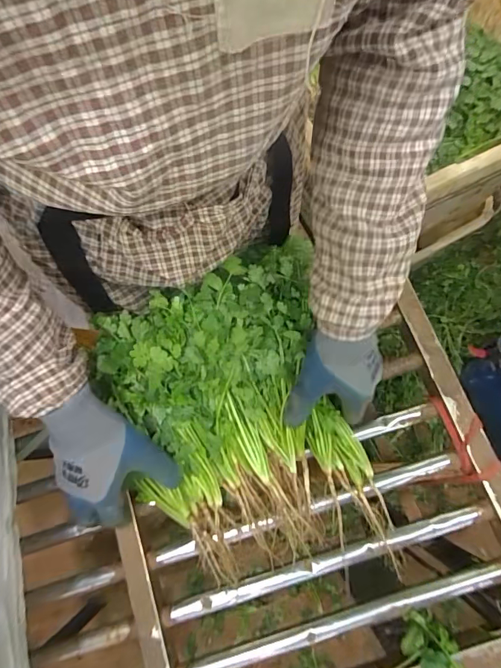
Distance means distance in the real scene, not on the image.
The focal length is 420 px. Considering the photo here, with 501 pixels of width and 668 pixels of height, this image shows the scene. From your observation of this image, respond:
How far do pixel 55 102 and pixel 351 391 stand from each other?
0.347 meters

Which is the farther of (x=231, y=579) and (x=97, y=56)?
(x=231, y=579)

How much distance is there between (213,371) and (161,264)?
0.131 m

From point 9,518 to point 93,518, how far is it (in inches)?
5.24

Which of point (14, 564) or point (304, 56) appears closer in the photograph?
point (304, 56)

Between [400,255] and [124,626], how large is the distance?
19.35 inches

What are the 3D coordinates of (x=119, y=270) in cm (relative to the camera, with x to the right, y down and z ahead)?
(-13.8, -6.7, 43.4)

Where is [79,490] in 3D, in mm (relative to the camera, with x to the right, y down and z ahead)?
(-170, 154, 408)

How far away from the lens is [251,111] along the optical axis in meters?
0.261

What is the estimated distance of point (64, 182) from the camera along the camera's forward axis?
29.4 cm

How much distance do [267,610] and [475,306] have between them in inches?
43.44

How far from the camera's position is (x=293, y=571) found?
47.5 cm

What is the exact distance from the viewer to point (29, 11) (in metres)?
0.173

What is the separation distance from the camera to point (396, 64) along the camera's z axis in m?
0.311

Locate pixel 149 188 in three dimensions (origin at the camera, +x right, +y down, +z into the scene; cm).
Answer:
(-6.8, -9.9, 28.0)

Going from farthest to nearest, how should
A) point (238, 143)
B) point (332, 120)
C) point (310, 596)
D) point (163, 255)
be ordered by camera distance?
point (310, 596), point (163, 255), point (332, 120), point (238, 143)

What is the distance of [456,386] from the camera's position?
509 mm

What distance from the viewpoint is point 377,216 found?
1.187 ft

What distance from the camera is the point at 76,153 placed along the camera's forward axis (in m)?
0.242

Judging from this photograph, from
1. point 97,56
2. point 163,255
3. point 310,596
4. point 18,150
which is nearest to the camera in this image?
point 97,56

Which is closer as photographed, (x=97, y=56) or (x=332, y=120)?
(x=97, y=56)

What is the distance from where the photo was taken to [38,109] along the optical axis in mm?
213

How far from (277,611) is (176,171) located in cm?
131.1
